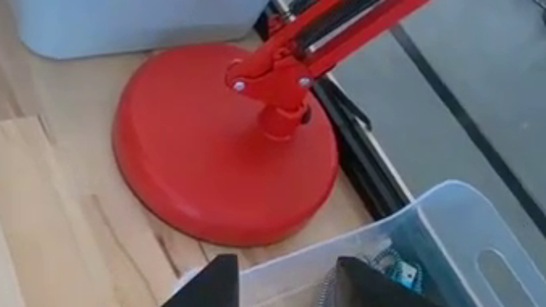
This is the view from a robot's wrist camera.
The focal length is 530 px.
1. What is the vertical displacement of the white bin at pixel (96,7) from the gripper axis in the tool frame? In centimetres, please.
4.6 up
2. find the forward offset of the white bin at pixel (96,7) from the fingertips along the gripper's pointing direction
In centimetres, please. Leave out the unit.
24.0
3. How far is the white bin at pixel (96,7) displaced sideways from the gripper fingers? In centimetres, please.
9.6 left
